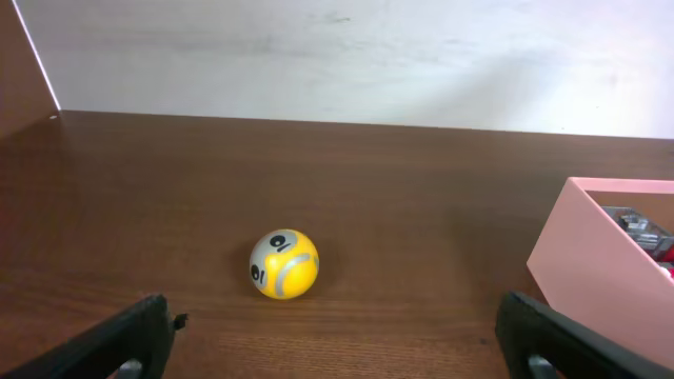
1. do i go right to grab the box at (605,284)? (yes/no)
yes
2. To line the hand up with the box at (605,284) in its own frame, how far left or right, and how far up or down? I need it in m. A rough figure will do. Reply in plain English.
The alignment correction needed for the box at (605,284) in the gripper's frame is 0.19 metres to the right and 0.09 metres down.
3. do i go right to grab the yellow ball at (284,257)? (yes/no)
no
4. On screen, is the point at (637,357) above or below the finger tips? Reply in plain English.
The point at (637,357) appears below the finger tips in the photo.
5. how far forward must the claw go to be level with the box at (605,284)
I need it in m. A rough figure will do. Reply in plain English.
Ignoring sideways offset, the box at (605,284) is ahead of the fingertips along the gripper's axis by 0.11 metres.
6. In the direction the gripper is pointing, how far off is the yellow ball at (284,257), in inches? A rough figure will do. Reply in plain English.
Only counting the approach direction, the yellow ball at (284,257) is forward of the fingertip plane by 6 inches.
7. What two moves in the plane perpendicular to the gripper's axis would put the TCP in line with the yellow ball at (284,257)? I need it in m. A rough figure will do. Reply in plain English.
To line the gripper up with the yellow ball at (284,257) in its own frame, it should move 0.04 metres to the left and 0.10 metres down.
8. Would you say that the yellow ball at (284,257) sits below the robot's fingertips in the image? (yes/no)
No.
